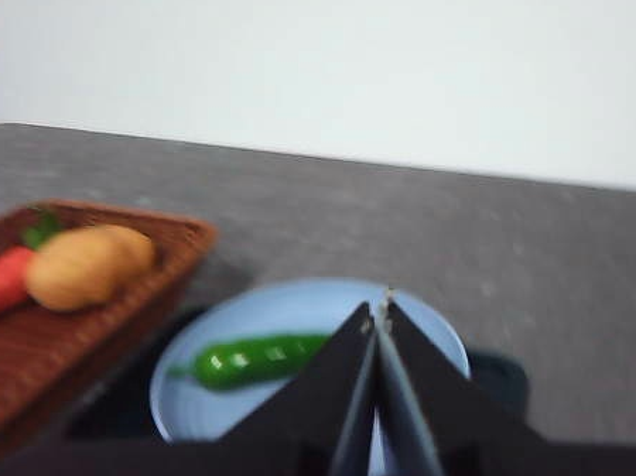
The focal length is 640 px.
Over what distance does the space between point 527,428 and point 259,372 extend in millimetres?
361

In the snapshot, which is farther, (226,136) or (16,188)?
(226,136)

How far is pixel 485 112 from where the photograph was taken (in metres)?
0.741

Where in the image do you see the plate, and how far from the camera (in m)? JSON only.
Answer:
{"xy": [269, 317], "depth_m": 0.487}

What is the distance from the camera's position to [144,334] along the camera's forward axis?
0.496 metres

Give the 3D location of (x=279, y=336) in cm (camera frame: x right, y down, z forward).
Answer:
(-2.6, 6.7, 44.4)

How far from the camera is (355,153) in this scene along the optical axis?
83.0cm

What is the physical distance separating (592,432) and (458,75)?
46.0cm

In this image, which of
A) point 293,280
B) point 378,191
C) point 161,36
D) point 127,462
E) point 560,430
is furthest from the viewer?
point 161,36

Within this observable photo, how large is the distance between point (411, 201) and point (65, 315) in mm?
371

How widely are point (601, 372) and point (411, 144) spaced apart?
418 millimetres

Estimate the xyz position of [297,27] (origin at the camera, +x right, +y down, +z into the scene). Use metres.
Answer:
(-0.026, -0.261, 0.779)

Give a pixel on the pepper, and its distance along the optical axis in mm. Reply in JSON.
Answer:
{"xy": [255, 359], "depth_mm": 431}

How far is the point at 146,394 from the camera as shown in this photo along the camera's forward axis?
446 millimetres

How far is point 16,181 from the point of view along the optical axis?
810mm

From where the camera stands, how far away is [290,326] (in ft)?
1.598

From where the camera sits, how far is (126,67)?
0.898 meters

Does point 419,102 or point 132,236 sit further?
point 419,102

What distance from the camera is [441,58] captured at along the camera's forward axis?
28.73 inches
